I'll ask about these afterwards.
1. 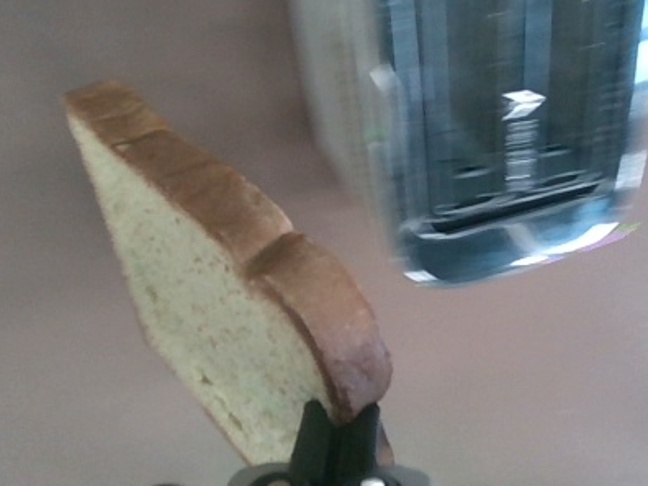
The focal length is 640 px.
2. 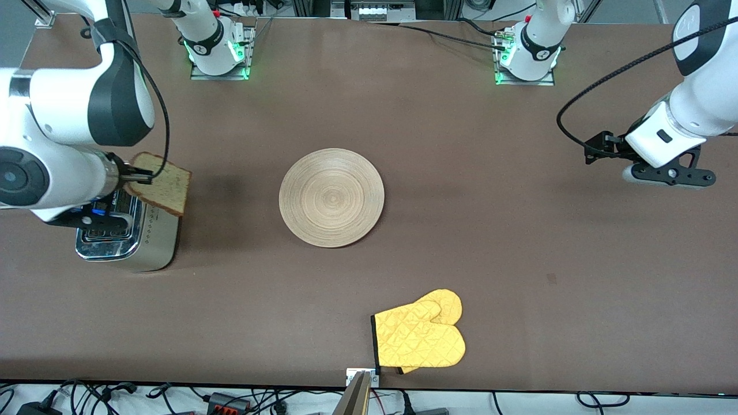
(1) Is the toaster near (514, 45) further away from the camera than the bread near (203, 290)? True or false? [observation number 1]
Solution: True.
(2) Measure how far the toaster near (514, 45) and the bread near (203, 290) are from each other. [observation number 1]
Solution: Somewhere around 0.20 metres.
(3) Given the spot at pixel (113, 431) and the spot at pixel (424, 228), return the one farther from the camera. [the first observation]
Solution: The spot at pixel (113, 431) sits farther back.
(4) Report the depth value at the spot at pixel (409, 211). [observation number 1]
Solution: Estimated at 0.33 metres.
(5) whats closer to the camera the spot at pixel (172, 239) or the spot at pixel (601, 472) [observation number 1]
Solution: That's the spot at pixel (172, 239).
